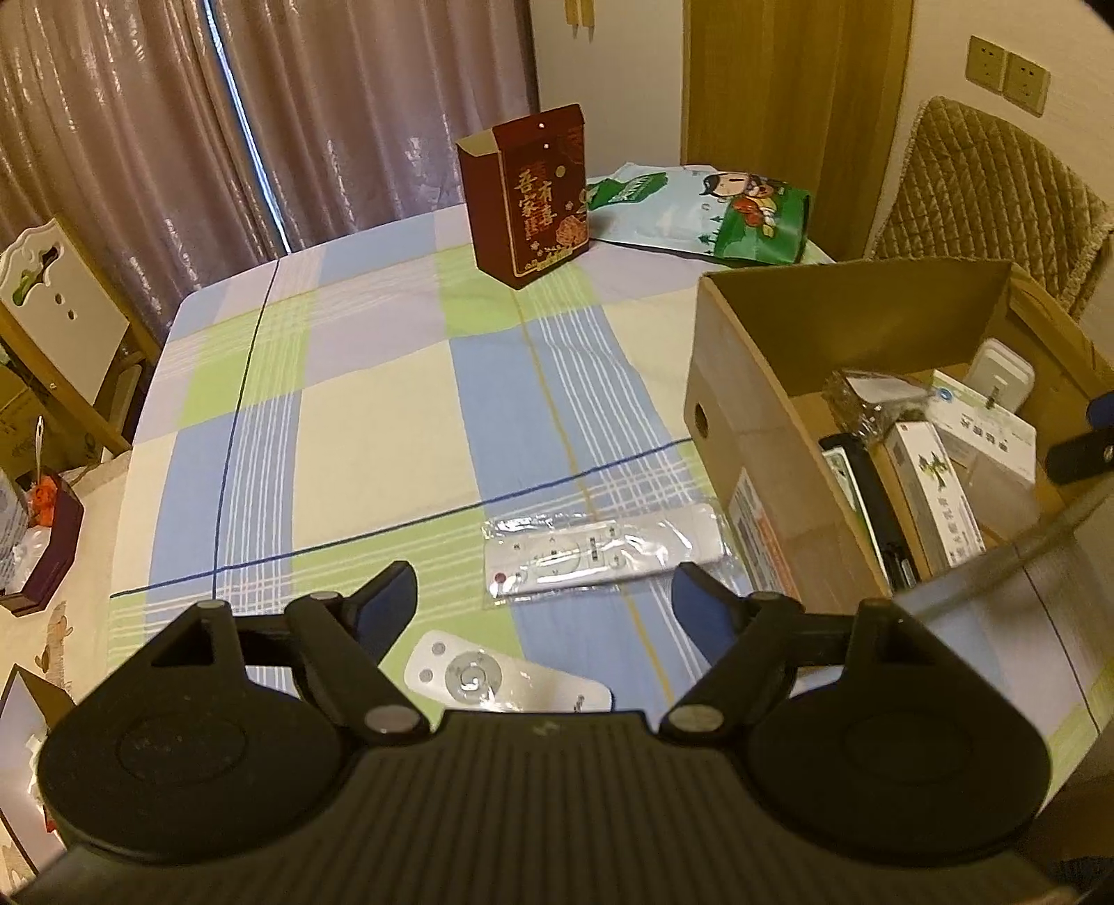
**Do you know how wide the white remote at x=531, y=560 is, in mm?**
38 mm

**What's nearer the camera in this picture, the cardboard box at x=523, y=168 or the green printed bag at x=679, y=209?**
The cardboard box

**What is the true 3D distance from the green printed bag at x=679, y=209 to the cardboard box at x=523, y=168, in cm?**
18.6 cm

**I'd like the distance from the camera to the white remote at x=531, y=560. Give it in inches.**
12.2 in

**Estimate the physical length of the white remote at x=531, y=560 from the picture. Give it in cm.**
14.5 cm

